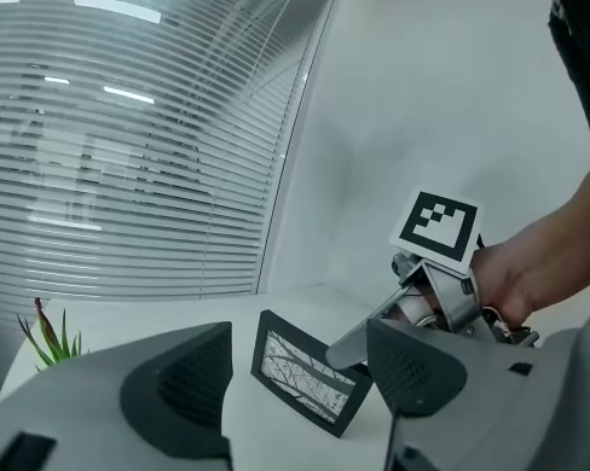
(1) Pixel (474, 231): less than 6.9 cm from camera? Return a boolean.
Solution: False
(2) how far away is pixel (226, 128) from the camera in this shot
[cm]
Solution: 38.6 cm
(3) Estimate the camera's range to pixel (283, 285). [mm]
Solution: 598 mm
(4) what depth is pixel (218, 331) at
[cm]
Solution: 7.3 cm
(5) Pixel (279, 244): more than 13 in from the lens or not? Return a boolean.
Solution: True
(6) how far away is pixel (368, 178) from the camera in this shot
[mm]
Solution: 615 mm
